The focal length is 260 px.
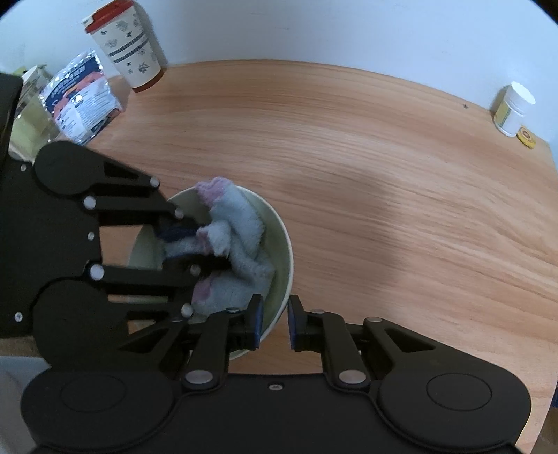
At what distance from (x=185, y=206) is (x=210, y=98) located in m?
0.218

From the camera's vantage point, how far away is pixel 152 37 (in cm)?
30.6

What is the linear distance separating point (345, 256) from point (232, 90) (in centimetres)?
26.4

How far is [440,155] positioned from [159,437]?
0.297 meters

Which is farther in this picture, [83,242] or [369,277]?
[369,277]

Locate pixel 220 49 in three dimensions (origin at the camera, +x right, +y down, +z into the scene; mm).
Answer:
(-92, -307, 320)

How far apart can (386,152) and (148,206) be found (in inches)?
8.61

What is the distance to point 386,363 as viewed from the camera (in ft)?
0.220

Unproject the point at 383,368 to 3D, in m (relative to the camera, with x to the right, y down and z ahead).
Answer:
(0.032, 0.038, 0.069)

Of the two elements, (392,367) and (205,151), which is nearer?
(392,367)

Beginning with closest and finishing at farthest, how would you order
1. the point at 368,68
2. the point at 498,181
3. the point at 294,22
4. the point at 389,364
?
the point at 389,364 → the point at 498,181 → the point at 294,22 → the point at 368,68

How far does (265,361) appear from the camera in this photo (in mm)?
189

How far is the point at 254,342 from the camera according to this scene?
3.81 inches

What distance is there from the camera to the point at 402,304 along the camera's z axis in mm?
186

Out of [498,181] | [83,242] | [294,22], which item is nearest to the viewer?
[83,242]

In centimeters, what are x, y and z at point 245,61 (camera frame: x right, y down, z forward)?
(-5.0, -28.0, 32.7)

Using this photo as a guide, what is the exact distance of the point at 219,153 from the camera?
0.266m

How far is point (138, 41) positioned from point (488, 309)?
1.843 ft

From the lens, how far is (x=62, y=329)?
0.247 feet

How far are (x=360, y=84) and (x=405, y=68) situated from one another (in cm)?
7.0

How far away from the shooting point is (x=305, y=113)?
26.7 cm

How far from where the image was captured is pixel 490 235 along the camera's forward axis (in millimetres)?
188

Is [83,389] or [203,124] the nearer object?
[83,389]
